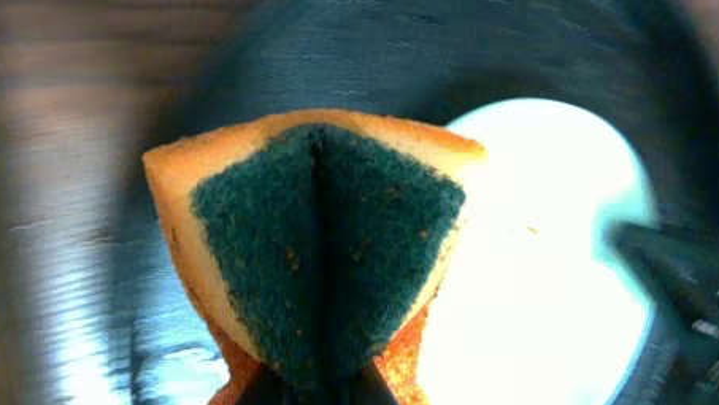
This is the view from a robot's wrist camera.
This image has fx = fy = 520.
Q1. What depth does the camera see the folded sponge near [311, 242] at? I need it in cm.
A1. 8.0 cm.

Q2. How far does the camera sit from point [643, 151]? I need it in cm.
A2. 30.5 cm.

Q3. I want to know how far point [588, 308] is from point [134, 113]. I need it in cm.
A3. 26.0 cm.

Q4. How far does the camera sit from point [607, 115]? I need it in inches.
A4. 11.3 in.

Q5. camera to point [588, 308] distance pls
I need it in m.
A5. 0.303 m.

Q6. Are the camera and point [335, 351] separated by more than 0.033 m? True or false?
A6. True.

